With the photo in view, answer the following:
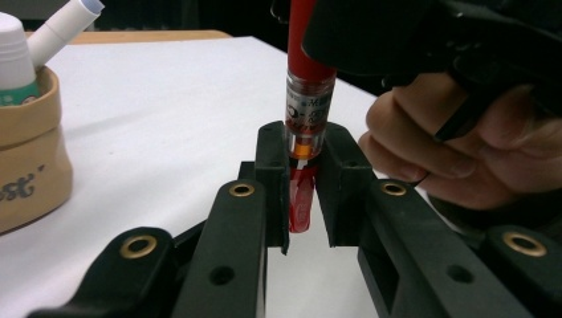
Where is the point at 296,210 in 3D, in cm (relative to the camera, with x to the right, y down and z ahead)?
(0.6, 1.9, 10.8)

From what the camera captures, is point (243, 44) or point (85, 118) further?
point (243, 44)

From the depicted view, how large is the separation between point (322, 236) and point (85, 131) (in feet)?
0.706

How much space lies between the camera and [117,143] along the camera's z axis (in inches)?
9.50

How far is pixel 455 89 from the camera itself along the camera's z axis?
0.397ft

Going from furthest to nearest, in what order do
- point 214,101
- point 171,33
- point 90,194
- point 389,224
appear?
point 171,33
point 214,101
point 90,194
point 389,224

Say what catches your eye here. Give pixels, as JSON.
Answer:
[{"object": "red pen", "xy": [305, 100]}]

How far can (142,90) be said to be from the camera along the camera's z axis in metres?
0.323

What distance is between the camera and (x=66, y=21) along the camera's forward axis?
0.149 meters

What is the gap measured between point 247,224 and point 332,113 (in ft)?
1.235

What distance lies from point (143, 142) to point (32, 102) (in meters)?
0.119

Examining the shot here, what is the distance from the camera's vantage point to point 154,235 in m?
0.063

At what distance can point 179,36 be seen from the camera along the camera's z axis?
1.851ft

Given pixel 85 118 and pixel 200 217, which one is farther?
pixel 85 118

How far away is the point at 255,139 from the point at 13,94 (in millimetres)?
201

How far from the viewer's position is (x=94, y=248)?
16.5cm

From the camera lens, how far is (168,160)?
24.2 centimetres

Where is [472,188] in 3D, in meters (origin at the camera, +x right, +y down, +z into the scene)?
(0.107, 0.017, 0.160)
